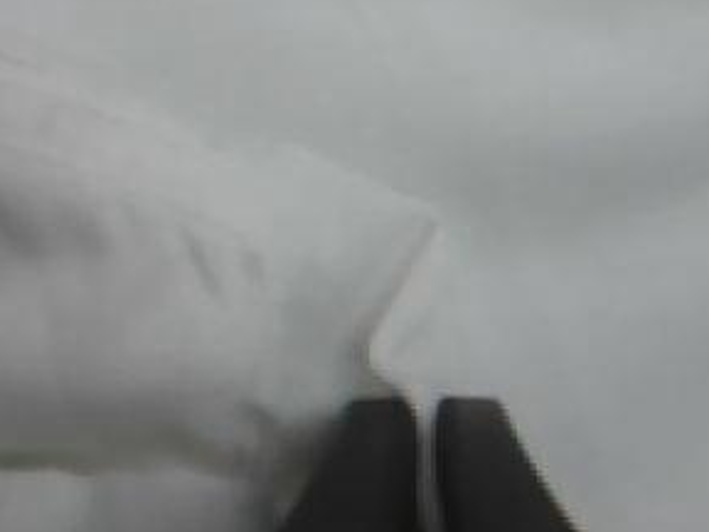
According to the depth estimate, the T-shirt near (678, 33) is 14 cm from the camera.
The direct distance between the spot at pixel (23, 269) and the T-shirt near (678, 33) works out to 8 cm.
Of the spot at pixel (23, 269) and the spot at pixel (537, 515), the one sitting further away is the spot at pixel (23, 269).
